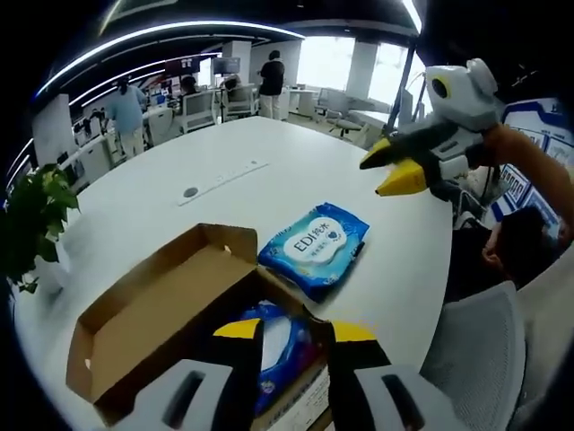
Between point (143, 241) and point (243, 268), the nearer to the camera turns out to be point (243, 268).
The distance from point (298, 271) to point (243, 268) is 7.8 cm.
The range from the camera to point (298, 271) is 24.7 cm.
